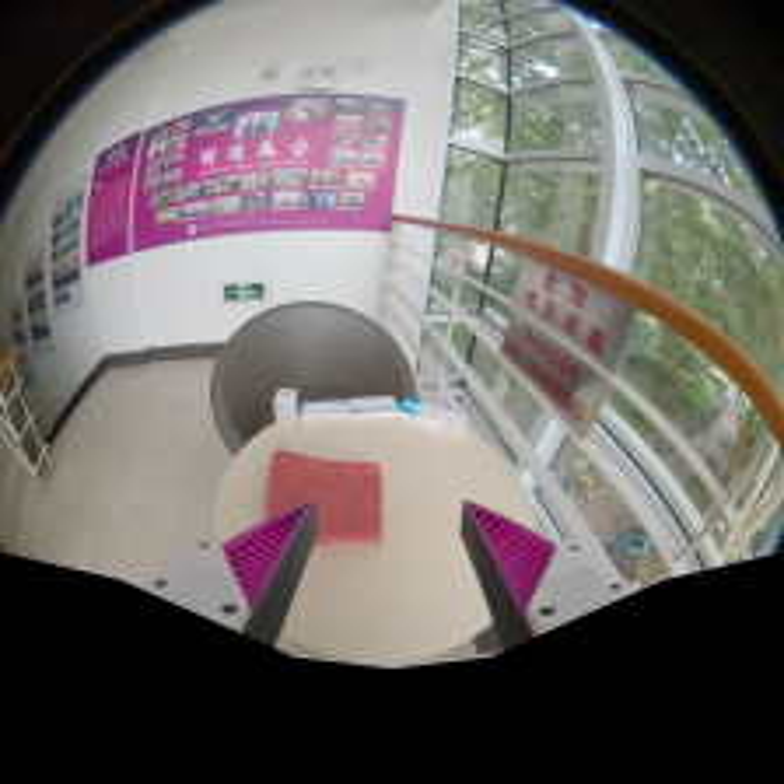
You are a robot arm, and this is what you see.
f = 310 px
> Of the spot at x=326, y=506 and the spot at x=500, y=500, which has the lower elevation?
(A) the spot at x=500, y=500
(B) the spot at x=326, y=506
(A) the spot at x=500, y=500
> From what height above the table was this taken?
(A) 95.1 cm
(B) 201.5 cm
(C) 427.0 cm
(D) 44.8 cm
(D) 44.8 cm
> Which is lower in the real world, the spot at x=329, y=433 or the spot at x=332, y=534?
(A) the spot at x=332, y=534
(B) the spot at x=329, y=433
(B) the spot at x=329, y=433
